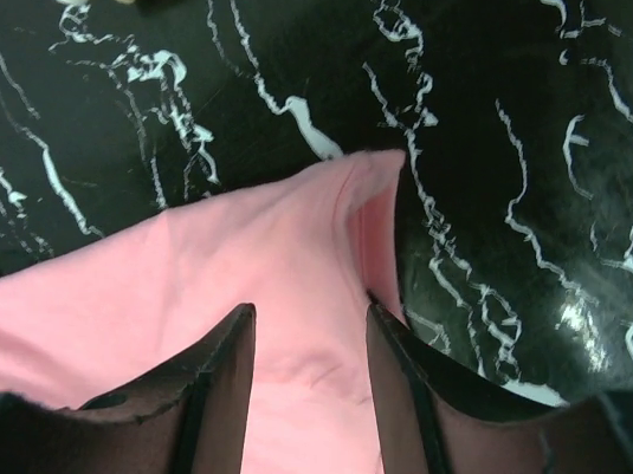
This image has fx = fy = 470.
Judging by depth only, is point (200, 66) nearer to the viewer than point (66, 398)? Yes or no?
yes
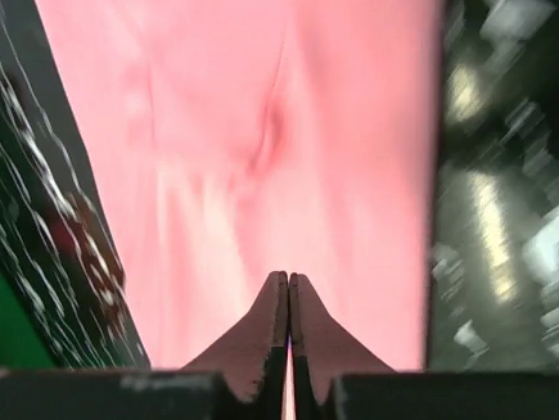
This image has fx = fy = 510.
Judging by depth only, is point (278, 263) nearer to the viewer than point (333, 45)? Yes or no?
no
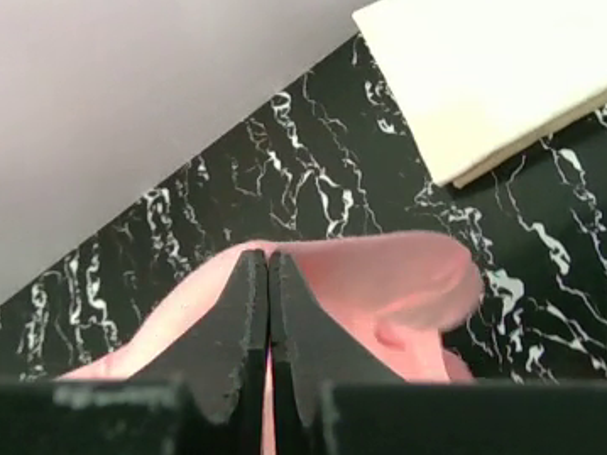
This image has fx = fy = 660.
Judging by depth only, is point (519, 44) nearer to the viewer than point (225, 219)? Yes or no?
yes
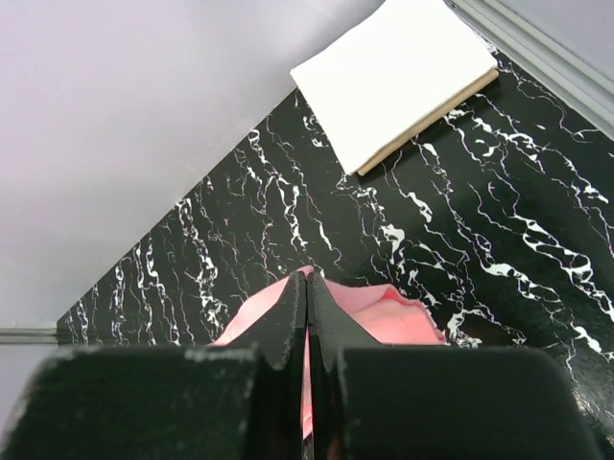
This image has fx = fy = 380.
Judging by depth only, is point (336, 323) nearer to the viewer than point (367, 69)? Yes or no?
yes
